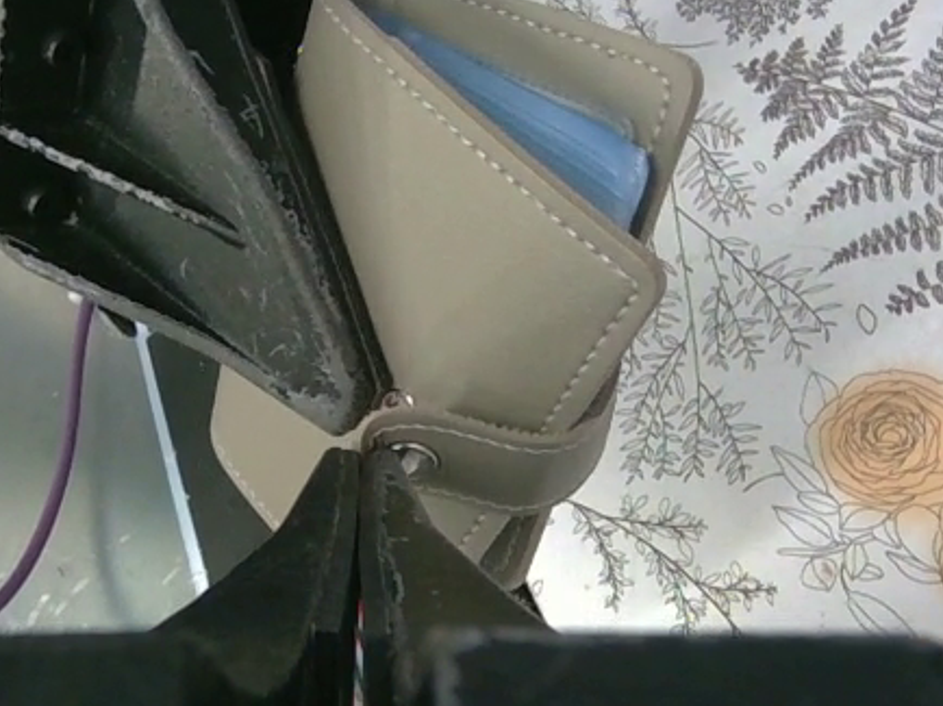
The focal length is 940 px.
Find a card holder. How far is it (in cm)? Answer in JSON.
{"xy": [513, 279], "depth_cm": 13.4}
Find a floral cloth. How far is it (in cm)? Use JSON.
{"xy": [941, 446], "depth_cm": 24.5}
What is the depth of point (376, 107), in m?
0.143
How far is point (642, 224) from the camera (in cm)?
13.4
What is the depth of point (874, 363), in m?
0.262
